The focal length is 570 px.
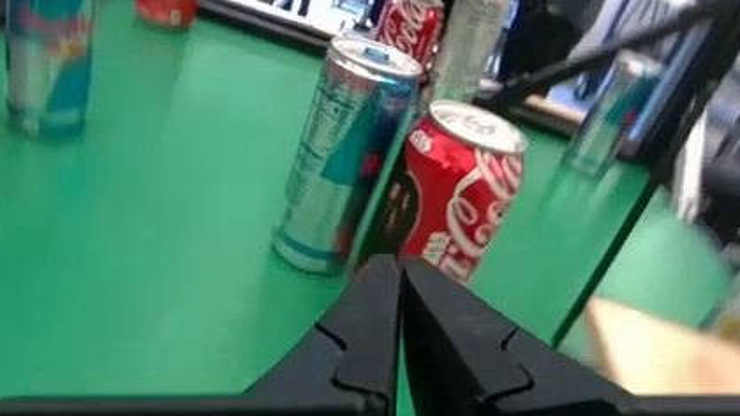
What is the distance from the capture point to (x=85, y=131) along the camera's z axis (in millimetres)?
394

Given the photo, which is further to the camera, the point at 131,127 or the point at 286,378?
the point at 131,127

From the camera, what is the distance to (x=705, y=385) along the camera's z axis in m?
0.30

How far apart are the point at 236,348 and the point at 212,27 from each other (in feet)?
1.68

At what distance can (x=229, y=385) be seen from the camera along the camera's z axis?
255 mm

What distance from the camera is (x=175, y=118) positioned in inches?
17.90

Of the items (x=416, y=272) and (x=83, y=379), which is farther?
(x=83, y=379)

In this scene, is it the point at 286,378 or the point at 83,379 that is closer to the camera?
the point at 286,378

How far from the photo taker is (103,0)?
635 mm

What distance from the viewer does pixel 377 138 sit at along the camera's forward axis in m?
0.31

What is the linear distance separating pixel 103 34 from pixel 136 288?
37.2cm

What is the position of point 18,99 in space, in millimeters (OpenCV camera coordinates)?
(-232, -71, 360)

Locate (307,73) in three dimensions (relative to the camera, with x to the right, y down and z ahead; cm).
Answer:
(-7.4, -15.7, 65.4)

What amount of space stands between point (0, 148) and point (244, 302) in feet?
0.62

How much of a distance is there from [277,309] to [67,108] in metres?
0.21

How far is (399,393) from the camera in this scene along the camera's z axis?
0.28 meters

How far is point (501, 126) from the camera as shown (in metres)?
0.31

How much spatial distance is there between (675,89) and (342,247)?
587 millimetres

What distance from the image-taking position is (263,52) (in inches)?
26.20

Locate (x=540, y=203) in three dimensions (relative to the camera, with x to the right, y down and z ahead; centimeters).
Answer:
(16.1, -0.5, 55.2)

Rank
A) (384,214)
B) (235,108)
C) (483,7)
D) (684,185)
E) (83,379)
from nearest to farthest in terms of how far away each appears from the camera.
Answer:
(83,379) → (384,214) → (235,108) → (483,7) → (684,185)

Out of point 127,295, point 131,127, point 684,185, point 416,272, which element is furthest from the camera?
point 684,185

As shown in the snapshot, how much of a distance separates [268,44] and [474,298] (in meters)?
0.66
